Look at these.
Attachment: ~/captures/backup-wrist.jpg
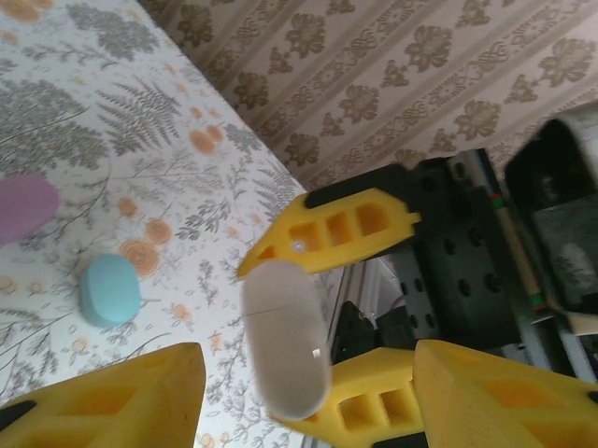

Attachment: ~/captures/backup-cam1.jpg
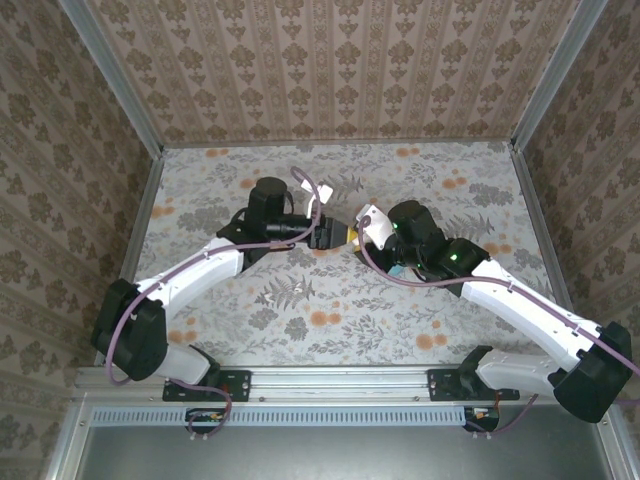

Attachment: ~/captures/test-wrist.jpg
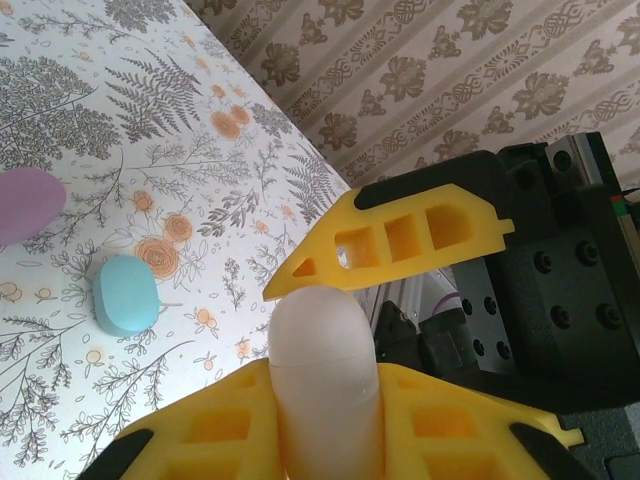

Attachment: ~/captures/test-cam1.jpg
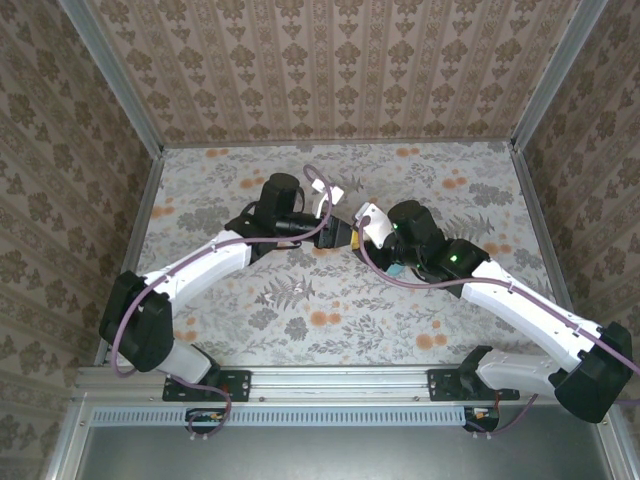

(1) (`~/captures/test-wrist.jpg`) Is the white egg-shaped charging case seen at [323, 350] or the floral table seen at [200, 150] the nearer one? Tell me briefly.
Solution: It's the white egg-shaped charging case.
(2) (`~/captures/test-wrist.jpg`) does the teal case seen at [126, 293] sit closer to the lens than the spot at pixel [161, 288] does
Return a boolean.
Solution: True
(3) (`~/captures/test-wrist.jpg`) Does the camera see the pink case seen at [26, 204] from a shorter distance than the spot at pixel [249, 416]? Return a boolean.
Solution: False
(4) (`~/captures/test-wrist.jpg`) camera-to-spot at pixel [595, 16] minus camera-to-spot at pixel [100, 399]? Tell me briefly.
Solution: The spot at pixel [595, 16] is 22.3 cm farther back.
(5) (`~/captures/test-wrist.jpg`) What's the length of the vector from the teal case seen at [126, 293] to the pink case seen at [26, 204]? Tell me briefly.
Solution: Roughly 8.7 cm in a straight line.
